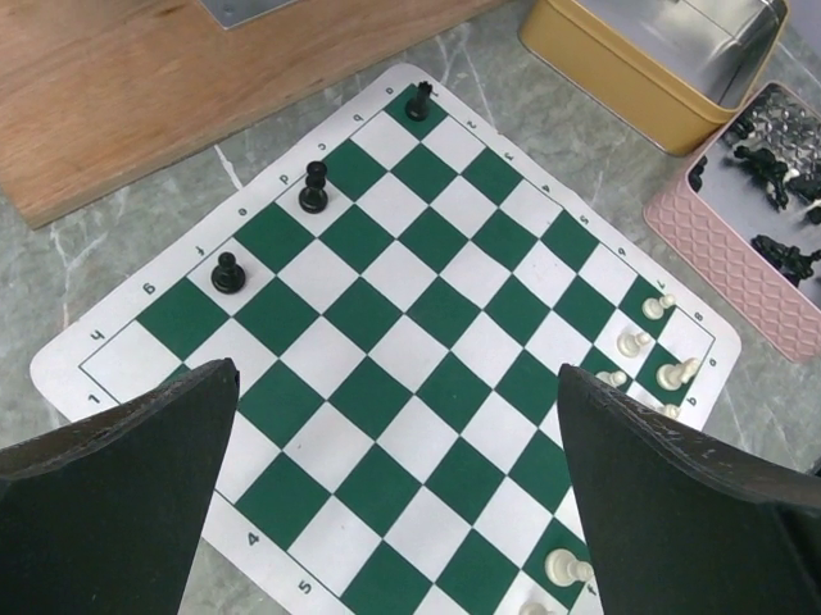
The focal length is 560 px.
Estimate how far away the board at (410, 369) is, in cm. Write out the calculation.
True span ≈ 33.1 cm
Opposite edges: (243, 570), (564, 187)
Apparent span = sqrt((564 - 243)^2 + (570 - 187)^2) = 500 px
Distance = focal length * true span / apparent span = 560 * 33.1 / 500 = 37.1 cm
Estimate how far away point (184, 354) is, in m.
0.31
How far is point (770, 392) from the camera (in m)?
0.41
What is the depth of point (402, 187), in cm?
38.4
